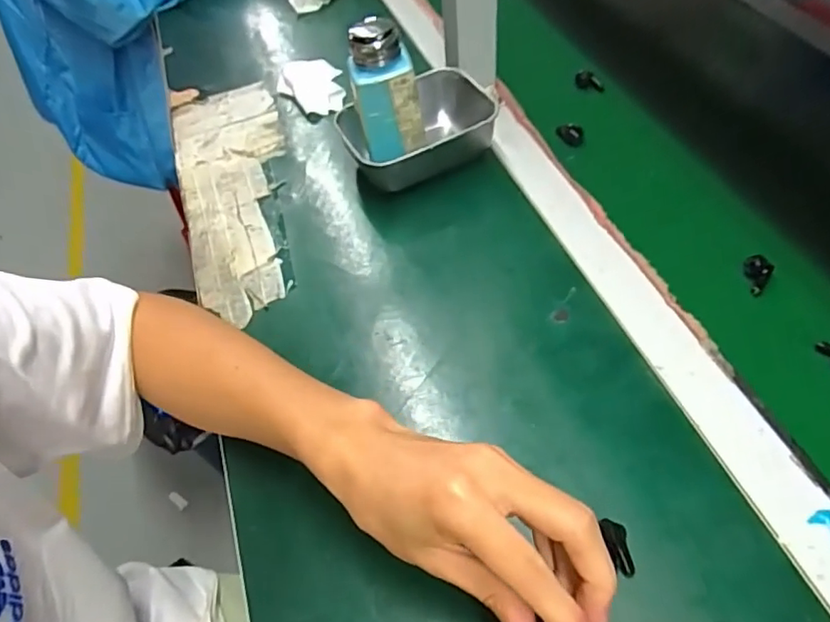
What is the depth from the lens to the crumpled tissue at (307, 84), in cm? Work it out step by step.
Edge pixels: (276, 88), (345, 89)
Physical size parallel to the image plane: about 7.9 cm
Size in pixels = sqrt((345 - 276)^2 + (89 - 88)^2) = 69 px
Focal length: about 570 px
Distance from the camera = focal length * physical size / size in pixels = 570 * 7.9 / 69 = 65.3 cm
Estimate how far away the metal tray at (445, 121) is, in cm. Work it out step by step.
Edge pixels: (353, 159), (493, 97)
Physical size parallel to the image plane: about 14.6 cm
Size in pixels = sqrt((493 - 353)^2 + (159 - 97)^2) = 153 px
Distance from the camera = focal length * physical size / size in pixels = 570 * 14.6 / 153 = 54.4 cm
